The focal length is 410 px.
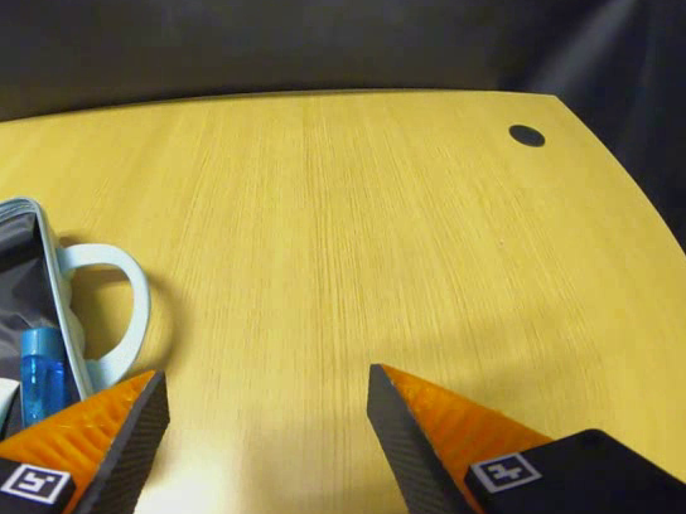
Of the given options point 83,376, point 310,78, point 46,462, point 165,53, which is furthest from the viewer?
point 310,78

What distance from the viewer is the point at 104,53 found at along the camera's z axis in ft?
1.465

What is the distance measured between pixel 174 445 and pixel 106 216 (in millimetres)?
298

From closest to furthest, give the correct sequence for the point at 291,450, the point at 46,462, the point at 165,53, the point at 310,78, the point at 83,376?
the point at 46,462
the point at 83,376
the point at 291,450
the point at 165,53
the point at 310,78

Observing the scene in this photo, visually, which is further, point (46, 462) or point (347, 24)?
point (347, 24)

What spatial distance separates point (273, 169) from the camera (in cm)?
46.1

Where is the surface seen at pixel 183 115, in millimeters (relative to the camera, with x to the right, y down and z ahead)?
(-234, -241, 537)

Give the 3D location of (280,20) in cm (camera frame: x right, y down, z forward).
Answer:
(-7.1, -36.5, 46.1)

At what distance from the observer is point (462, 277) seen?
36.9 cm

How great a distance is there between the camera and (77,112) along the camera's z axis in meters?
0.546

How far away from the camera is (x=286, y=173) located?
0.458 metres

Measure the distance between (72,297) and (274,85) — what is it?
446 mm

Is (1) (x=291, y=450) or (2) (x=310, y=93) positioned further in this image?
(2) (x=310, y=93)

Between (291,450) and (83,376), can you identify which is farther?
(291,450)

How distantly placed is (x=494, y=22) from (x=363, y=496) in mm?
680

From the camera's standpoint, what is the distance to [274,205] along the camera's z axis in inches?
16.63

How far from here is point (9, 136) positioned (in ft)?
1.646

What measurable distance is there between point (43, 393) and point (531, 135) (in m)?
0.669

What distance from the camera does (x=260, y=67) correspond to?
52.5cm

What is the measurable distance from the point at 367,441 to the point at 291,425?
0.058 meters

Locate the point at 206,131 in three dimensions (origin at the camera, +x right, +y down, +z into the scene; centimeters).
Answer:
(-18.5, -19.6, 50.9)

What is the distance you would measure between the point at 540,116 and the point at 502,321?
1.420ft

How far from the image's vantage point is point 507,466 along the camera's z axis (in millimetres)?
79
